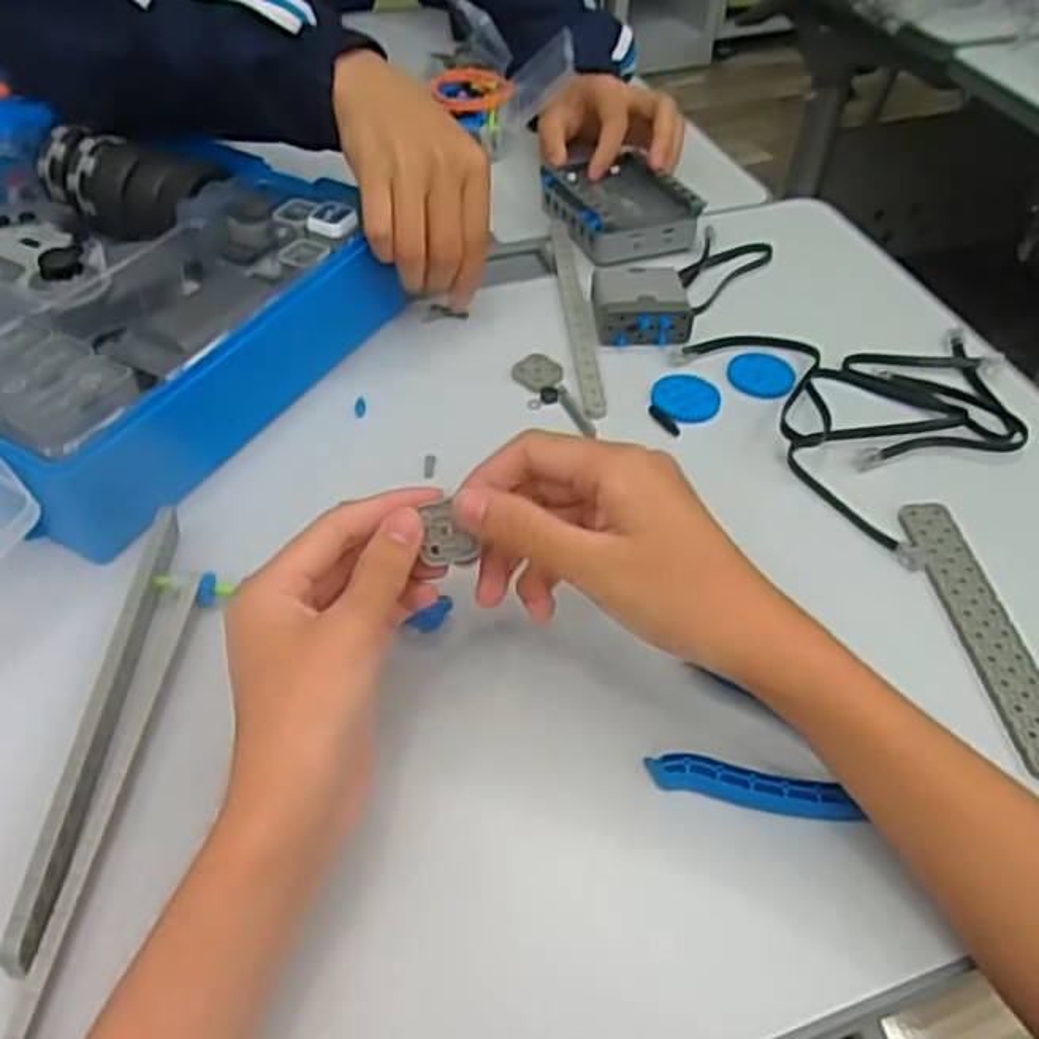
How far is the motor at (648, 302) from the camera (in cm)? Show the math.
Edge pixels: (591, 306), (691, 306)
Actual size ≈ 6.2 cm
Apparent size = 691 - 591 = 100 px
Focal length ≈ 930 px
Depth = focal length * actual size / apparent size = 930 * 6.2 / 100 = 57.7 cm
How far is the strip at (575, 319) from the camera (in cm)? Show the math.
Edge pixels: (560, 222), (598, 420)
Actual size ≈ 12.7 cm
Apparent size = sqrt((598 - 560)^2 + (420 - 222)^2) = 202 px
Depth = focal length * actual size / apparent size = 930 * 12.7 / 202 = 58.5 cm
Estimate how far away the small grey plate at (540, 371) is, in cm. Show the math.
Edge pixels: (510, 373), (563, 373)
Actual size ≈ 3.1 cm
Apparent size = 563 - 510 = 53 px
Depth = focal length * actual size / apparent size = 930 * 3.1 / 53 = 54.4 cm
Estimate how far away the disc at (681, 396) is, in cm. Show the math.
Edge pixels: (650, 398), (721, 398)
Actual size ≈ 4.1 cm
Apparent size = 721 - 650 = 71 px
Depth = focal length * actual size / apparent size = 930 * 4.1 / 71 = 53.7 cm
